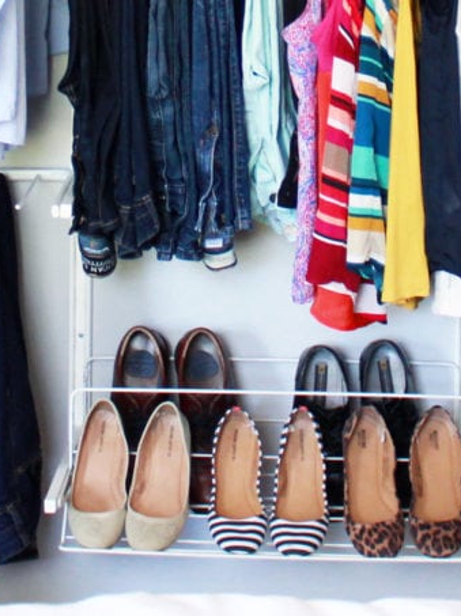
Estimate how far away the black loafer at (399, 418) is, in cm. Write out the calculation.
Edges: (378, 339), (408, 507)
Real span ≈ 34.6 cm
Span in pixels = √((408 - 378)² + (507 - 339)²) = 171 px
Focal length ≈ 1230 px
Depth = focal length · real span / span in pixels = 1230 · 34.6 / 171 = 248.9 cm
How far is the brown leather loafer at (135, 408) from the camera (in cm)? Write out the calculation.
Edges: (143, 325), (134, 450)
Real span ≈ 26.0 cm
Span in pixels = √((143 - 134)² + (450 - 325)²) = 125 px
Depth = focal length · real span / span in pixels = 1230 · 26.0 / 125 = 255.8 cm
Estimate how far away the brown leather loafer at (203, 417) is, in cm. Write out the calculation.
Edges: (189, 330), (207, 504)
Real span ≈ 35.8 cm
Span in pixels = √((207 - 189)² + (504 - 330)²) = 175 px
Depth = focal length · real span / span in pixels = 1230 · 35.8 / 175 = 251.6 cm
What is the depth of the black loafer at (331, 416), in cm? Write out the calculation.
Edges: (343, 357), (331, 516)
Real span ≈ 32.5 cm
Span in pixels = √((343 - 331)² + (516 - 357)²) = 159 px
Depth = focal length · real span / span in pixels = 1230 · 32.5 / 159 = 251.4 cm
